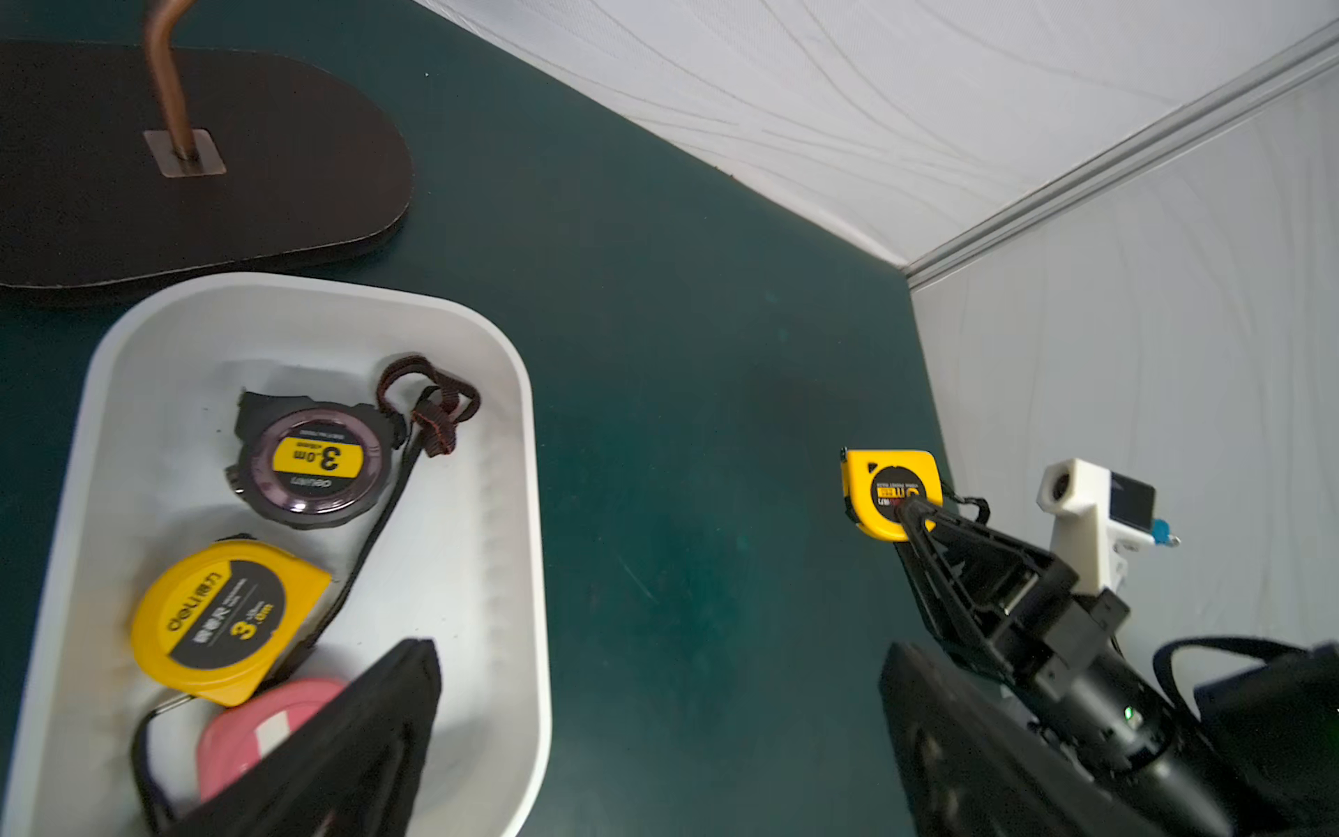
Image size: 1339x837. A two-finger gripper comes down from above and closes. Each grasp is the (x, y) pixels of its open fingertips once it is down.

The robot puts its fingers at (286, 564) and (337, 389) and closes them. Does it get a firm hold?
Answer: Yes

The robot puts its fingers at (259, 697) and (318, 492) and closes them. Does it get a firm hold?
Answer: No

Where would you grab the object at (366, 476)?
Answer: [[203, 462], [409, 476]]

